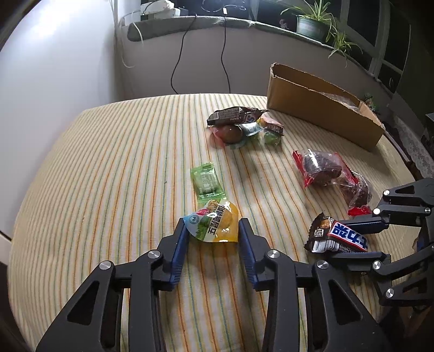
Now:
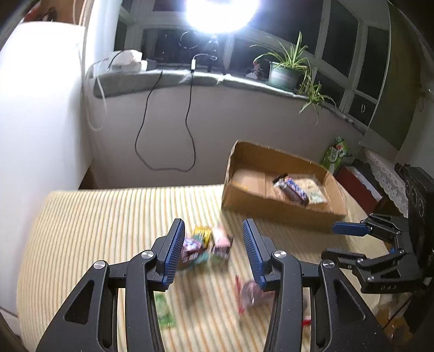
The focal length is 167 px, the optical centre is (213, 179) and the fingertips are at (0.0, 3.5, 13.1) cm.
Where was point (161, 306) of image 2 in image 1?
[209, 177]
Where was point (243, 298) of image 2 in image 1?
[306, 170]
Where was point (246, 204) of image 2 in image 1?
[291, 101]
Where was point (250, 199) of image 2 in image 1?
[295, 93]
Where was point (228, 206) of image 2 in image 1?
[274, 104]
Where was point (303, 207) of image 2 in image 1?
[344, 107]
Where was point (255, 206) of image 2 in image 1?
[300, 101]
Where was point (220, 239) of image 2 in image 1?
[272, 121]
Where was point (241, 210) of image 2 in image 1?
[286, 109]
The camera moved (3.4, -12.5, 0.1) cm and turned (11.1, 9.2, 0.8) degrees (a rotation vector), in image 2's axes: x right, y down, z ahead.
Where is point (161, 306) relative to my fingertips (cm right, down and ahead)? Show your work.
Match in image 1: (209, 177)
Lens distortion: too large to triangulate
Depth ≈ 15.2 cm
Right of the camera ≈ -6.4 cm
Down from the camera ≈ 15.6 cm
From the fingertips = (right, down, depth) - fingertips = (-6.4, 15.6, 15.2) - (0.0, 3.5, 13.1) = (-6.4, 12.1, 2.1) cm
Between the fingers? no
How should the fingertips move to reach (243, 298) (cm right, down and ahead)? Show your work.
Match in image 1: (306, 170)
Lens distortion: too large to triangulate
Depth ≈ 16.1 cm
Right of the camera ≈ 3.6 cm
Down from the camera ≈ 14.4 cm
From the fingertips = (right, down, depth) - fingertips = (3.6, 14.4, 16.1) - (0.0, 3.5, 13.1) = (3.6, 10.9, 3.0) cm
Between the fingers? no
